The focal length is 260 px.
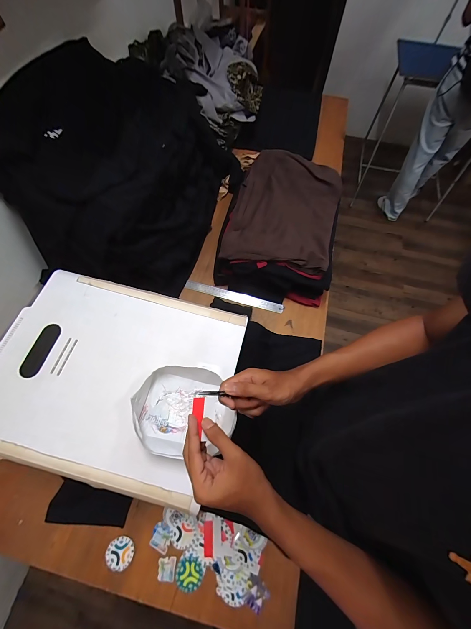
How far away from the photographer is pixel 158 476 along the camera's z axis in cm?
47.4

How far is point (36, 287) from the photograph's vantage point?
79.2 centimetres

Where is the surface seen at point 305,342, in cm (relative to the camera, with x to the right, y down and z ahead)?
(20.6, 8.3, 75.1)

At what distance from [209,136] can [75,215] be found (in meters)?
0.576

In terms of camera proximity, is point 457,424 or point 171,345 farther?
point 171,345

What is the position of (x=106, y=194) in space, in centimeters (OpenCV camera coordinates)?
(-29.4, -27.3, 58.3)

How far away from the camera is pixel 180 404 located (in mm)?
518

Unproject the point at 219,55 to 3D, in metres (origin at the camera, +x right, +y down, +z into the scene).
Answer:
(-0.068, -1.070, 1.055)

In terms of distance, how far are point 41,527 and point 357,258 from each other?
2.041 meters

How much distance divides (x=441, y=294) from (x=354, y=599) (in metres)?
1.975

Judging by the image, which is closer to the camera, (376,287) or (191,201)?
(191,201)

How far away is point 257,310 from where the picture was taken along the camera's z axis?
793mm

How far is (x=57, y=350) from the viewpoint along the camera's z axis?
56.1 cm

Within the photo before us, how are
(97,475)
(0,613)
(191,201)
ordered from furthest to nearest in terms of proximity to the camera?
(0,613), (191,201), (97,475)

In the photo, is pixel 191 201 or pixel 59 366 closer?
pixel 59 366

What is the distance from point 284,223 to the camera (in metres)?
0.837

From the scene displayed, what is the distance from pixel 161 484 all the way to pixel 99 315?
1.249ft

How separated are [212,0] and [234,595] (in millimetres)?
2313

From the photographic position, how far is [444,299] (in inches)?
67.25

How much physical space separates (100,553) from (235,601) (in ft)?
0.986

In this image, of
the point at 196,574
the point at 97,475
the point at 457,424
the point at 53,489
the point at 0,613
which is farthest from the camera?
the point at 0,613

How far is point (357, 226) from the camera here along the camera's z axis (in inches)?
77.72

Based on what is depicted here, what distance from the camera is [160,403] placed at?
1.699ft
